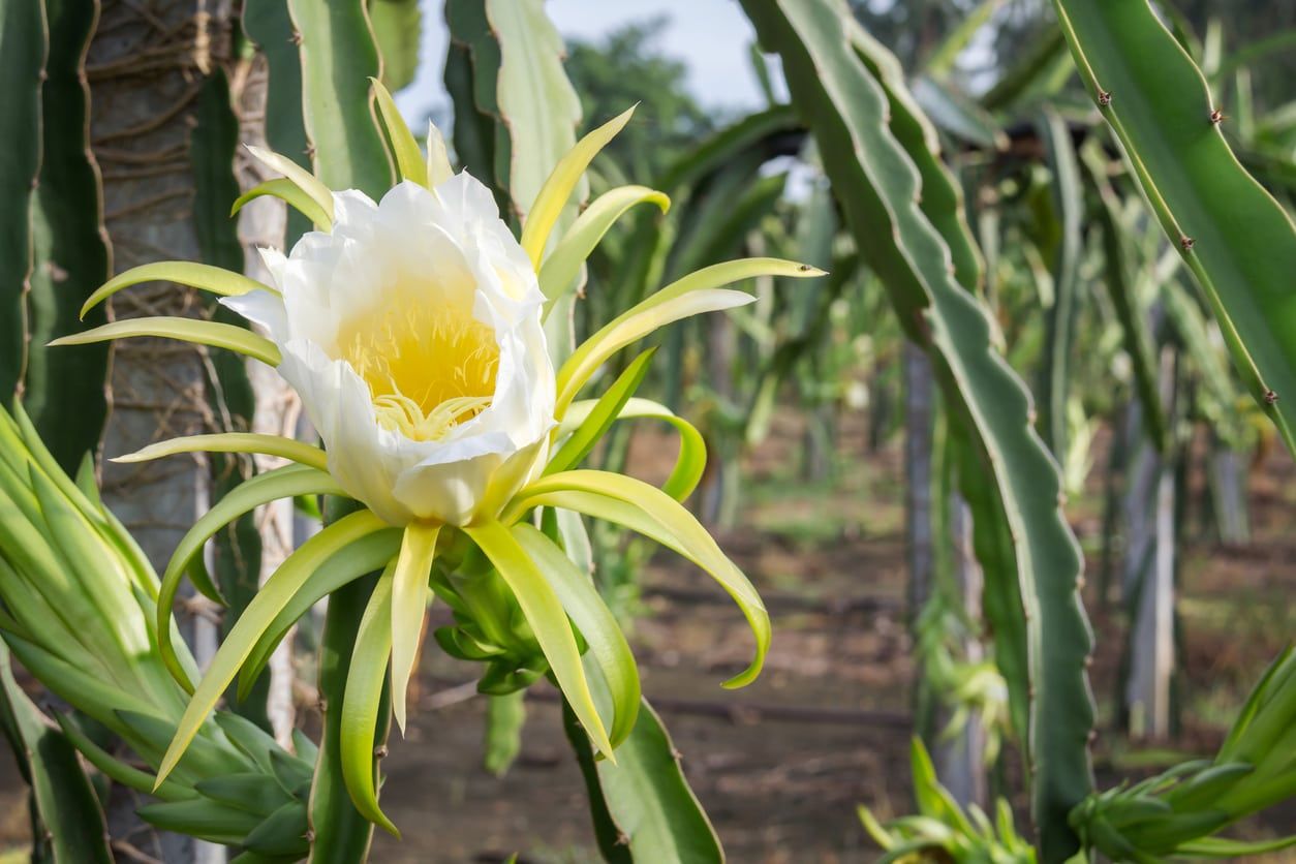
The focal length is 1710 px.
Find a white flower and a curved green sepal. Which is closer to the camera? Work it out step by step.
White flower: pixel (417, 350), depth ≈ 85.9 cm
Curved green sepal: pixel (545, 623), depth ≈ 77.9 cm
Comparison: 77.9 < 85.9
Closer: curved green sepal
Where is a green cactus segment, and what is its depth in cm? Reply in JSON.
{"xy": [969, 458], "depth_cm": 129.0}
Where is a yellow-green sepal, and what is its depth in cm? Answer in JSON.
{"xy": [258, 624], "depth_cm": 77.2}
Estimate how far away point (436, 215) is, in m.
0.822
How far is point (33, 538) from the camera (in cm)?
92.5
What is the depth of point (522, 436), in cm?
79.2
